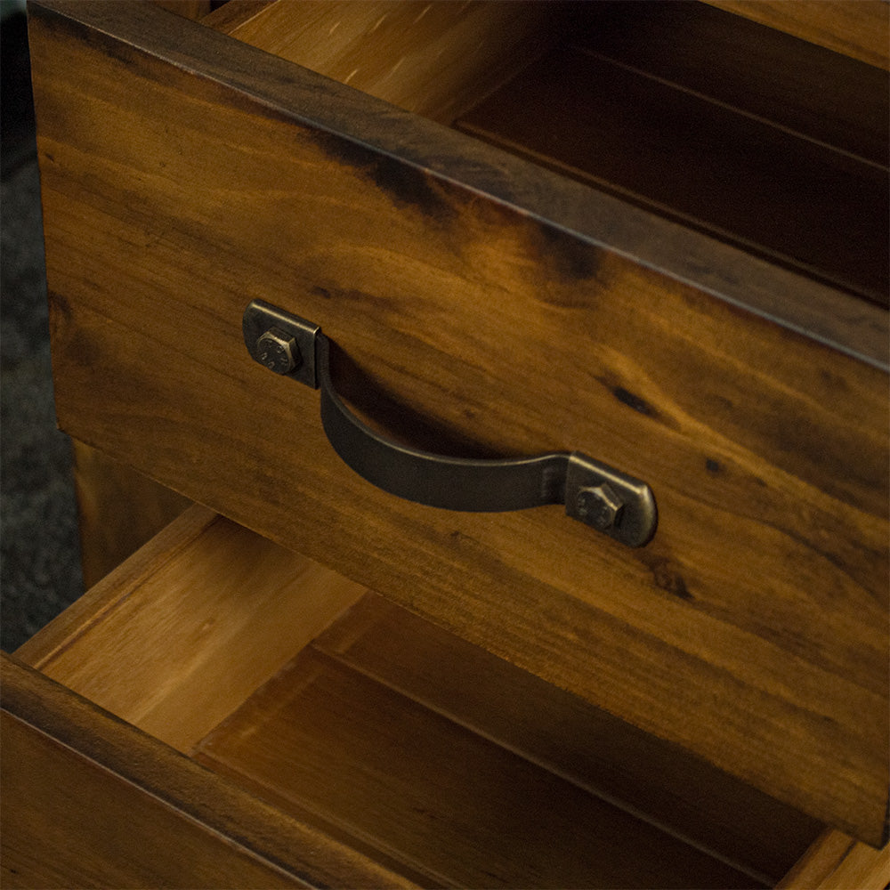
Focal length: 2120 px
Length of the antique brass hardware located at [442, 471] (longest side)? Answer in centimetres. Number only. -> 13.5
